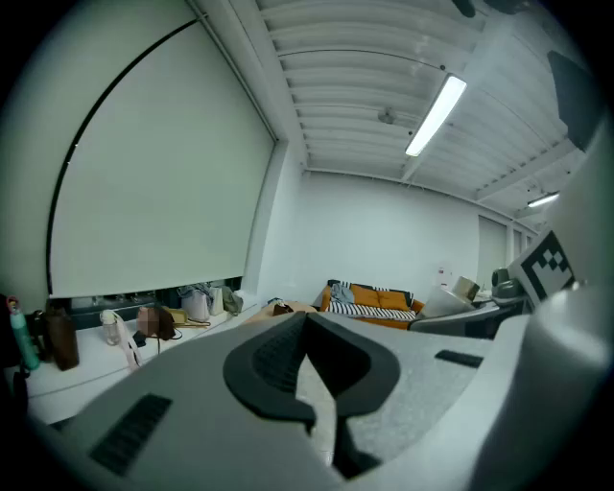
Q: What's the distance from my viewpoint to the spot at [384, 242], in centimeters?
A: 248.9 centimeters.
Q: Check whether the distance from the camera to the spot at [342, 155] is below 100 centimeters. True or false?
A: False.
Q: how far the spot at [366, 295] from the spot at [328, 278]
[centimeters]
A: Estimated: 74.3 centimeters.
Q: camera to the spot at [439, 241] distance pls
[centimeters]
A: Close to 230.1 centimeters.
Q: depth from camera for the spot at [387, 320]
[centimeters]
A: Around 171.1 centimeters.
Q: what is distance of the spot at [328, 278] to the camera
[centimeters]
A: 259.6 centimeters, roughly.
